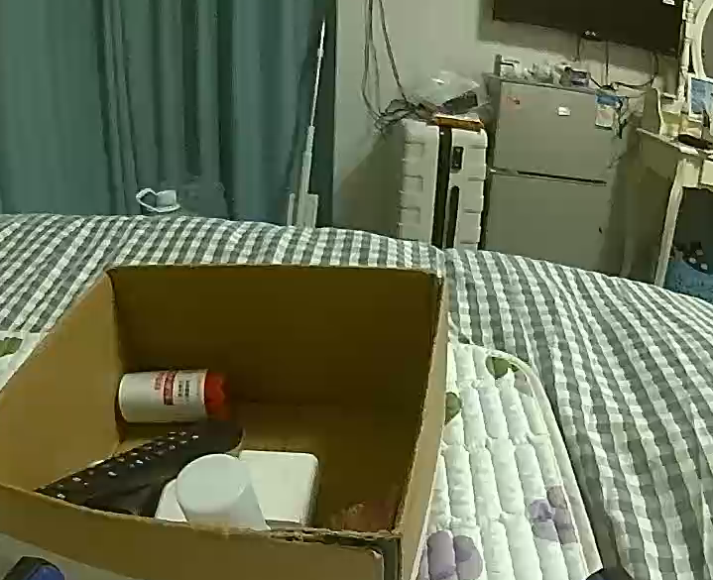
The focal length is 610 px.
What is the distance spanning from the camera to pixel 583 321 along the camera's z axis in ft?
1.784

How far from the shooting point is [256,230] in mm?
673

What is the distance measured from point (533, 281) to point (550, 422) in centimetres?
22.9

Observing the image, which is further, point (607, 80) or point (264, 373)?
point (607, 80)

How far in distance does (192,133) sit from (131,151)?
26.8cm

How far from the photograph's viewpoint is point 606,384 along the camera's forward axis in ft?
1.461

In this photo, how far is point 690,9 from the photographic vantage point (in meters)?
1.958

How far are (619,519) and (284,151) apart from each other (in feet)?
7.347

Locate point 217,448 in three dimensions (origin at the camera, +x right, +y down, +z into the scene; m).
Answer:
(-0.088, 0.099, 0.370)

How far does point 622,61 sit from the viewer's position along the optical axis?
2.118m

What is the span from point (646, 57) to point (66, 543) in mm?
2489

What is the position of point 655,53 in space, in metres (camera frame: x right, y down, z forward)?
(1.166, -0.969, 2.082)

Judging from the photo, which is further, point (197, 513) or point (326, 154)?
point (326, 154)

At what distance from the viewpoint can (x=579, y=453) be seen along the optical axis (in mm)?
369

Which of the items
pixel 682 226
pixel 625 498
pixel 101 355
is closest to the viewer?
pixel 625 498

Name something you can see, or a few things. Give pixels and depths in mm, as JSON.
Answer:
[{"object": "white rectangular block", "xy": [285, 481], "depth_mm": 332}, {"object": "open cardboard box", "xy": [225, 566], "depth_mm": 223}, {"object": "black remote", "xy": [137, 467], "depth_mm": 335}, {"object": "white cylinder", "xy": [217, 491], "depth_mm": 237}, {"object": "red cap", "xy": [216, 396], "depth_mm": 392}]

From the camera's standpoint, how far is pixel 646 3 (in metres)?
1.977

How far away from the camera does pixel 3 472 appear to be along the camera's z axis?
27.9 cm
